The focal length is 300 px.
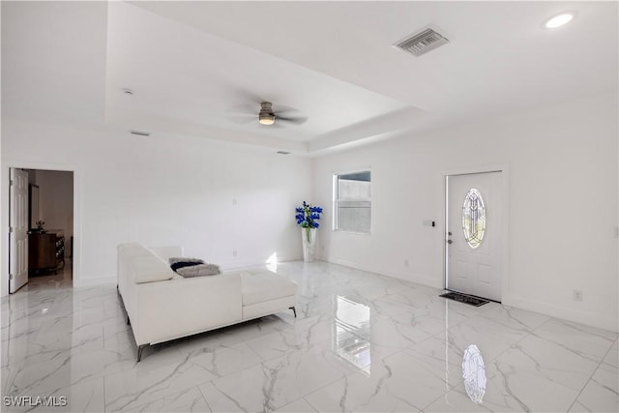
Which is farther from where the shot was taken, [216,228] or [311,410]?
[216,228]

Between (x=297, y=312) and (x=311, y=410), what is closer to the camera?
(x=311, y=410)

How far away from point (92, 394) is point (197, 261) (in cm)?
170

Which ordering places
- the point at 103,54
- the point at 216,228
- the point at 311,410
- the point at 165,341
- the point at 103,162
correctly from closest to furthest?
the point at 311,410 → the point at 103,54 → the point at 165,341 → the point at 103,162 → the point at 216,228

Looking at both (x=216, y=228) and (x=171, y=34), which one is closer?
(x=171, y=34)

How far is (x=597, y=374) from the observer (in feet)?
7.71

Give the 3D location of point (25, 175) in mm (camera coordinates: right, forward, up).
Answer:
(-4790, 5039, 522)

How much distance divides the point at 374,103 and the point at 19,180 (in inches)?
223

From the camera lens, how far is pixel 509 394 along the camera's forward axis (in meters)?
2.11

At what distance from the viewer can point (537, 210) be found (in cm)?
374

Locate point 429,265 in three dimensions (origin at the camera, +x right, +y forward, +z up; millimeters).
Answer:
(1991, 4938, -975)

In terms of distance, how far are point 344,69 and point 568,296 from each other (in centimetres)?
363

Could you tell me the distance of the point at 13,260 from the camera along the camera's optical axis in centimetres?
446

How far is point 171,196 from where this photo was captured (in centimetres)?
570

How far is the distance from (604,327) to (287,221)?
18.2ft

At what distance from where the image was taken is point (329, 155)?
6.96m

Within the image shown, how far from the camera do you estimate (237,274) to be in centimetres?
315

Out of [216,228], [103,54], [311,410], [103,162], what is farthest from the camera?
[216,228]

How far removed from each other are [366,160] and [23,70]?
5046 millimetres

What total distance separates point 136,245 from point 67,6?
291 cm

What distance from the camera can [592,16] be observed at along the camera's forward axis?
1983 mm

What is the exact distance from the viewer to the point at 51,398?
204 cm

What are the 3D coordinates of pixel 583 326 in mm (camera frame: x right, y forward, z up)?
(3029, 3299, -1325)
